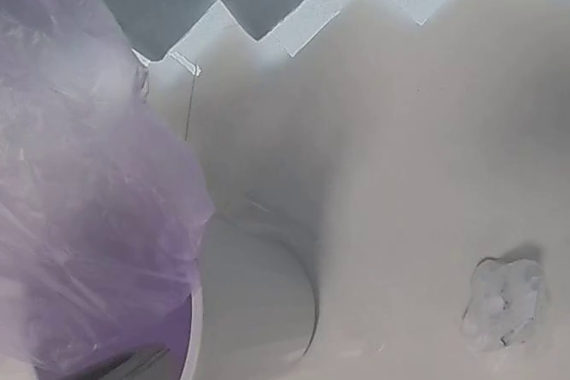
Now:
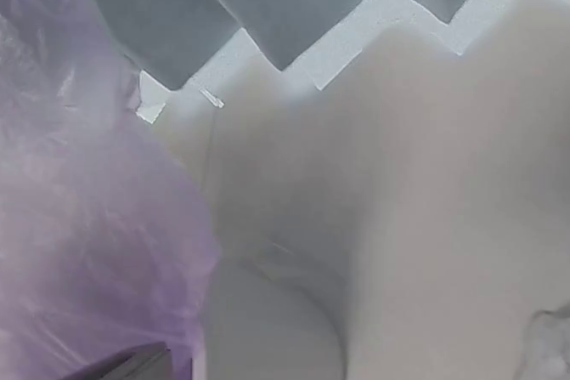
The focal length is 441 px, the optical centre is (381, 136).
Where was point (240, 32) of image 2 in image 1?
[217, 5]
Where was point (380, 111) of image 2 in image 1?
[347, 79]
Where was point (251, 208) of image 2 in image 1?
[230, 168]
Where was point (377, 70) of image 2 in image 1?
[346, 41]
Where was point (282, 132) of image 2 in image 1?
[258, 97]
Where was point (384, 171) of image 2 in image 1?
[351, 133]
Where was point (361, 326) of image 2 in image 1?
[331, 272]
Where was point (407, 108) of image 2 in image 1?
[372, 76]
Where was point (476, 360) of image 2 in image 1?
[431, 301]
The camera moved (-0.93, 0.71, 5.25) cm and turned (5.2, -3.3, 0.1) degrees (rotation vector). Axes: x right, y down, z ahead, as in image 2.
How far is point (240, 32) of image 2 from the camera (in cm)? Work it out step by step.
Match in image 1: (217, 5)
Lens distortion: too large to triangulate
Estimated depth ≈ 65.8 cm
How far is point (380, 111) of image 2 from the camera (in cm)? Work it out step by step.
Match in image 1: (347, 79)
Lens distortion: small
With the camera's turn undone = (347, 79) rotated by (-5.2, 3.3, -0.1) degrees = (373, 119)
Parallax in y = 119 - 111 = 8 px, too small to triangulate
Estimated depth ≈ 54.3 cm
